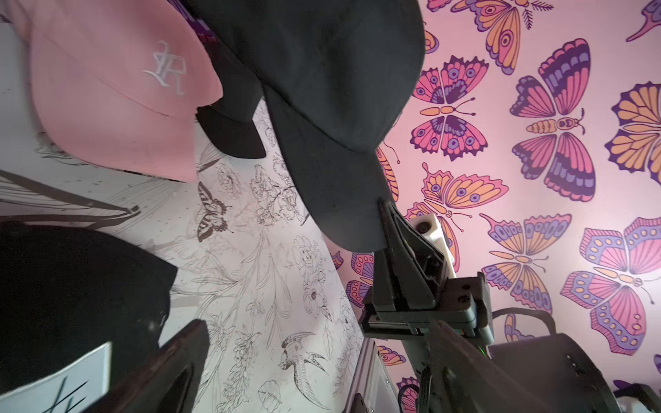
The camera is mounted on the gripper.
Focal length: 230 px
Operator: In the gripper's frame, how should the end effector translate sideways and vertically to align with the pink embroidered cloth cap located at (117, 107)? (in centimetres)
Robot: 20.7 to the left, 6.2 up
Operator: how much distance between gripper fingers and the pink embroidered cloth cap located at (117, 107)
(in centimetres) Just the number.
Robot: 28.8
